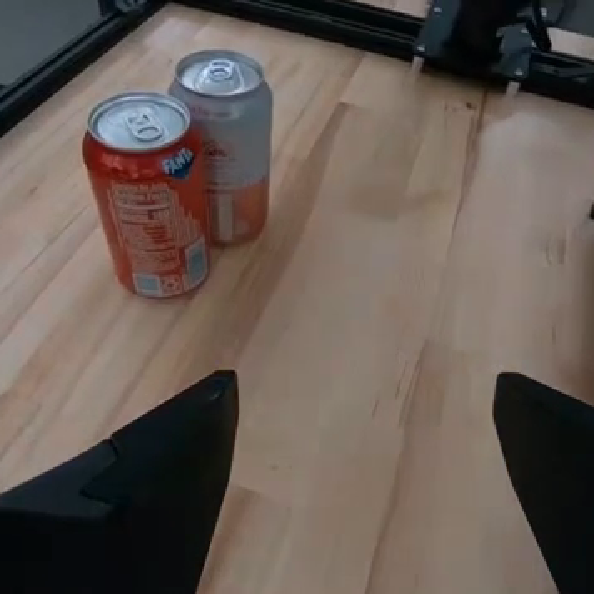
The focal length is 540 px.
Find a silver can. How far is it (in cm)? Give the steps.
Position in the image: (227, 142)
Edge pixels: (208, 50), (260, 231)
Span in pixels = √((260 - 208)² + (231 - 50)²) = 188 px
True span ≈ 12.8 cm
Distance from the camera = focal length × true span / span in pixels = 540 × 12.8 / 188 = 36.8 cm
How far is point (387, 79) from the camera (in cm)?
58.3
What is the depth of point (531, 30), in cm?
59.7
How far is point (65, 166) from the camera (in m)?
0.444
